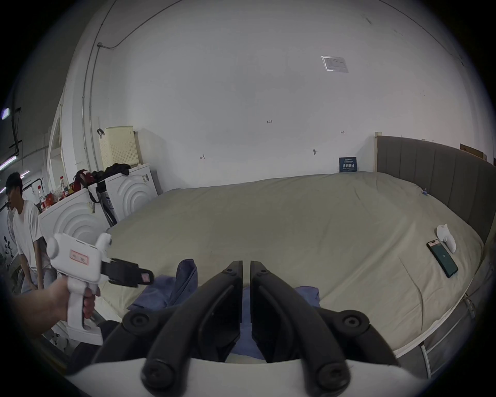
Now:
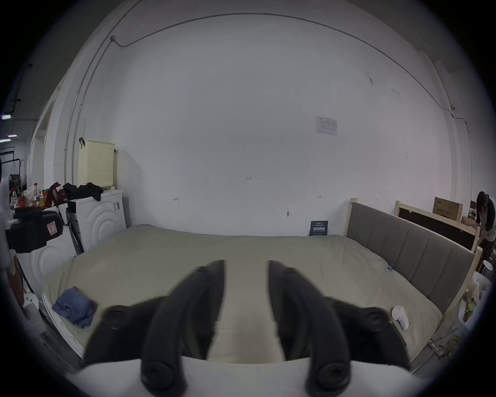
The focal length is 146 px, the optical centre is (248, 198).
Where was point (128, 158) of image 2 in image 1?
[148, 134]
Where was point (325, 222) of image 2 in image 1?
[354, 159]
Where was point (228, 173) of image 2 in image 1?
[248, 121]
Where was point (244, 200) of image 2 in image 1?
[268, 143]
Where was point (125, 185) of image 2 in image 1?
[151, 159]
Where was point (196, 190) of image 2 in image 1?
[219, 143]
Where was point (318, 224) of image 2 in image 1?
[346, 161]
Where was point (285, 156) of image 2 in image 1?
[300, 96]
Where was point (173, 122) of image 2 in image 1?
[185, 89]
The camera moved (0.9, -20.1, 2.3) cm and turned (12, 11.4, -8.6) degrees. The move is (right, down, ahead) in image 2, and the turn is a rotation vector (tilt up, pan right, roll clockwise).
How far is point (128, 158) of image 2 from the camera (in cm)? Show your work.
Match in image 1: (148, 134)
Lens distortion: too large to triangulate
Depth ≈ 115.4 cm
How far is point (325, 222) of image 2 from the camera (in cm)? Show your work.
Match in image 1: (354, 159)
Lens distortion: too large to triangulate
Depth ≈ 121.4 cm
